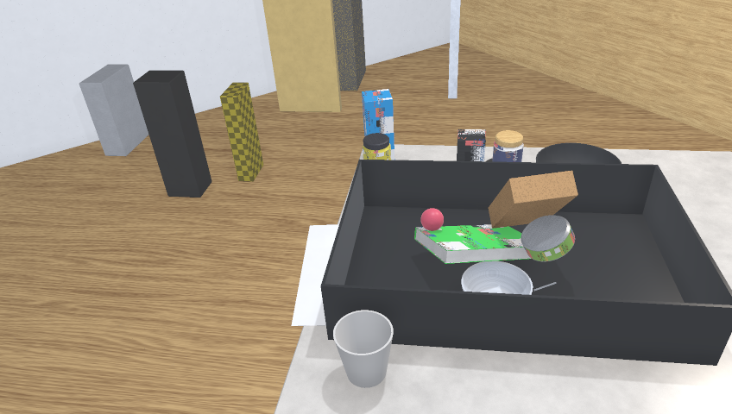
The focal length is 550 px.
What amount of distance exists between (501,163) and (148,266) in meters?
1.973

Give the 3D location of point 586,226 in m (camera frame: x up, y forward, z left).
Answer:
(-0.040, 1.128, -0.453)

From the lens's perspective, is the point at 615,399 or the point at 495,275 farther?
the point at 495,275

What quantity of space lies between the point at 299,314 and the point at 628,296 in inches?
22.65

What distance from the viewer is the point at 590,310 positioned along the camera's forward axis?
2.636 feet

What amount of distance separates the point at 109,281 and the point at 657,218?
227.1 cm

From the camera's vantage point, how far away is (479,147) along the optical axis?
127.7cm

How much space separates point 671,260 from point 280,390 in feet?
4.585

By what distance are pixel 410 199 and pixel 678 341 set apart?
22.85 inches

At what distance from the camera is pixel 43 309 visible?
2372 mm

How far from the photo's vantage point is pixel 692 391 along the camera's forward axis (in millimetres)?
796

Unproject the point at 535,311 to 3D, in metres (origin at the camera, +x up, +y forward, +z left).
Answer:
(-0.156, 0.819, -0.253)

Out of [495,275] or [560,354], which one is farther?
[495,275]

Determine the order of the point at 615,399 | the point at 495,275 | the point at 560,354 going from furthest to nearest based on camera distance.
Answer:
1. the point at 495,275
2. the point at 560,354
3. the point at 615,399

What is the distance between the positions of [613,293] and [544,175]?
255mm

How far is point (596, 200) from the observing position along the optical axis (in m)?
1.147

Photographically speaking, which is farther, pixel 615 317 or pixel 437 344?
pixel 437 344

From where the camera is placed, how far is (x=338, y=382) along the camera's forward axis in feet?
2.771

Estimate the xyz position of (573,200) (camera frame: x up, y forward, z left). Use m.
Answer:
(0.014, 1.155, -0.436)

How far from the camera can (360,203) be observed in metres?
1.181

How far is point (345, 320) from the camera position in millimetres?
838

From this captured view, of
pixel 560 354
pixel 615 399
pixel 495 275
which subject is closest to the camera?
pixel 615 399

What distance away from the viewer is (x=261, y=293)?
7.787 feet
